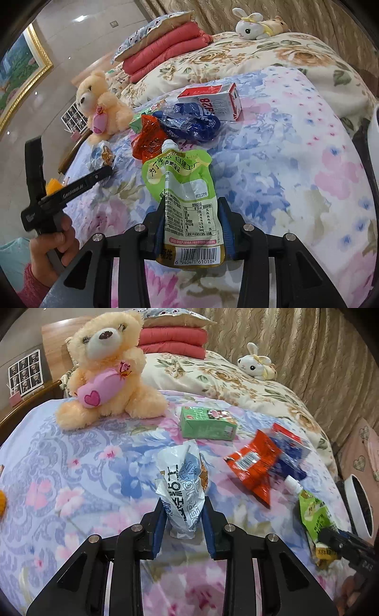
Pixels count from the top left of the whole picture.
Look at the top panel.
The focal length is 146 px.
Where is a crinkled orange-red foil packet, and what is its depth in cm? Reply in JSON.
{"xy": [148, 139], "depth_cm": 20.0}
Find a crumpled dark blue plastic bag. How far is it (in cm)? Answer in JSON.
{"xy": [191, 122], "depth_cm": 17.4}
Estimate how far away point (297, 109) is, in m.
0.15
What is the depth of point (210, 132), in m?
0.18
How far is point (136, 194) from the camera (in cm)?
18.4
